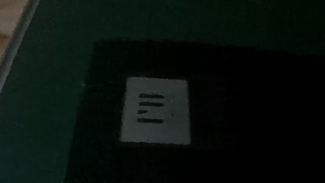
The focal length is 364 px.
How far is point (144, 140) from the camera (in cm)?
24.7
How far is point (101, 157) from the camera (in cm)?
24.0
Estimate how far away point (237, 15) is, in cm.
45.0
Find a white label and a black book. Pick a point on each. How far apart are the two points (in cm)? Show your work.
White label: at (154, 111), depth ≈ 26.3 cm
Black book: at (244, 145), depth ≈ 24.3 cm
Gap across the image ≈ 6.6 cm
Depth gap = 26.3 - 24.3 = 2.0 cm
Distance = sqrt(gap across the image^2 + depth gap^2) = sqrt(6.6^2 + 2.0^2) = 6.9 cm
